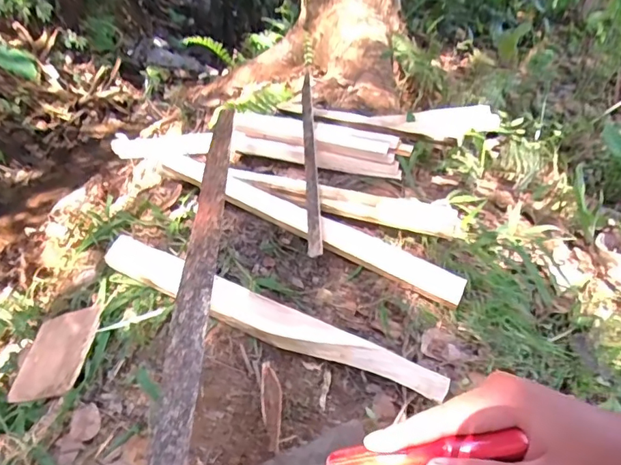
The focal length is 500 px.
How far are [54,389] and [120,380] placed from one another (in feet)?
0.412

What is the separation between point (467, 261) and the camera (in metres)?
0.984

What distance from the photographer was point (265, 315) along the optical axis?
86.4 cm

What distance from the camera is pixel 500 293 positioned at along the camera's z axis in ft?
3.050

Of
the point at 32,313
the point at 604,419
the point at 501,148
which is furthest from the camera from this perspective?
the point at 501,148

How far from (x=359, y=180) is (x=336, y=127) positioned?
0.466 ft

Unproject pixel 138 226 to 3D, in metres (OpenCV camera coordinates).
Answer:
(-0.383, -0.013, 1.108)

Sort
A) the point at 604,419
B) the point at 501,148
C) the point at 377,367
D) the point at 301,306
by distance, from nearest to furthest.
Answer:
1. the point at 604,419
2. the point at 377,367
3. the point at 301,306
4. the point at 501,148

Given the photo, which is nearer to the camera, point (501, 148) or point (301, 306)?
point (301, 306)

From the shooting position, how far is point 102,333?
3.101ft

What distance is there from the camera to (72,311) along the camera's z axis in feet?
3.459

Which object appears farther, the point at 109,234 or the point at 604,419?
the point at 109,234

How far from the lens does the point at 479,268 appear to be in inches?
39.17

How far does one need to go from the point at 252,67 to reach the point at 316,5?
35.2 centimetres

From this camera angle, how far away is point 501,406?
0.997 ft

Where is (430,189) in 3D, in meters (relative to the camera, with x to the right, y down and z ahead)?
(0.284, -0.101, 1.173)

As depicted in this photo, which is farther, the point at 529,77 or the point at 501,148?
the point at 529,77

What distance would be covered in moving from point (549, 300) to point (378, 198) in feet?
1.343

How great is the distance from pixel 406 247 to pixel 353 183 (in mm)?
207

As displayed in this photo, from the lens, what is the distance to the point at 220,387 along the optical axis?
829mm

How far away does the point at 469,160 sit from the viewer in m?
1.210

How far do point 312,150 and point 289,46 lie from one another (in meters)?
1.069

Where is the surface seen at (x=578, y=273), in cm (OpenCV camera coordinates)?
(61.0, 9.4, 113.3)
